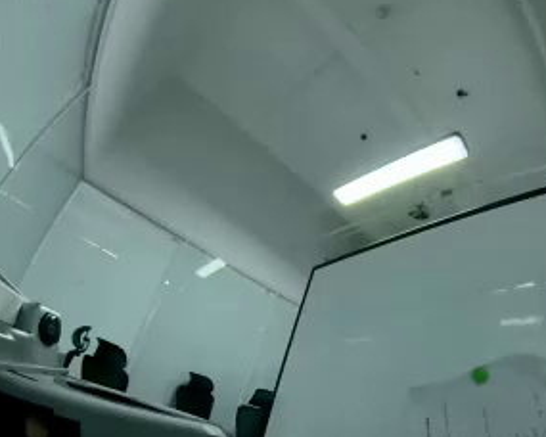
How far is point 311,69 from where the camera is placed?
2677 mm

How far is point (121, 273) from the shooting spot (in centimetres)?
279.6

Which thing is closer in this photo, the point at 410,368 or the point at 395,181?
the point at 410,368

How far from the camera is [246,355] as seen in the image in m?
2.978

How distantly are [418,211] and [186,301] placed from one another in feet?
7.802

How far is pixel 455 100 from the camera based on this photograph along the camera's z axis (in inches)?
86.80

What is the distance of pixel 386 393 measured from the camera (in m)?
0.532

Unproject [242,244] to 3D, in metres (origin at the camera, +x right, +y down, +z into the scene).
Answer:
(-0.349, 0.284, 3.423)

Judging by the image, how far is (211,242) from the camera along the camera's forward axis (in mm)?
3282

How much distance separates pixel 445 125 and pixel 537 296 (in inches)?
97.43

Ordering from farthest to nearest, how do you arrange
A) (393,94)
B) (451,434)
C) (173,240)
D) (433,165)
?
(173,240) > (393,94) > (433,165) > (451,434)

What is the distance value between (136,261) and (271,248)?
147.2 cm

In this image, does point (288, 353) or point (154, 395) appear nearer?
point (288, 353)

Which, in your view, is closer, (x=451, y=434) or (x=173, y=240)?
(x=451, y=434)

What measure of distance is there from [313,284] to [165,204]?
2.416 meters

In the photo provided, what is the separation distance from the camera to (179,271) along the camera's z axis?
3.065m

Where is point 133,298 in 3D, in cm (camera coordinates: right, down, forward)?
(-136.5, 67.4, 275.1)

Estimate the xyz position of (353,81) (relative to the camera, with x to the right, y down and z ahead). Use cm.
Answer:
(63.7, -123.9, 257.5)

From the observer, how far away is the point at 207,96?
3390mm

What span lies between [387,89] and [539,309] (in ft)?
8.007

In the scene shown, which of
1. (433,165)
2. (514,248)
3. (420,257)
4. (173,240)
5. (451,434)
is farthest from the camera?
(173,240)

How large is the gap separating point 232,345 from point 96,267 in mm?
1548

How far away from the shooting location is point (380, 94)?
8.109 feet
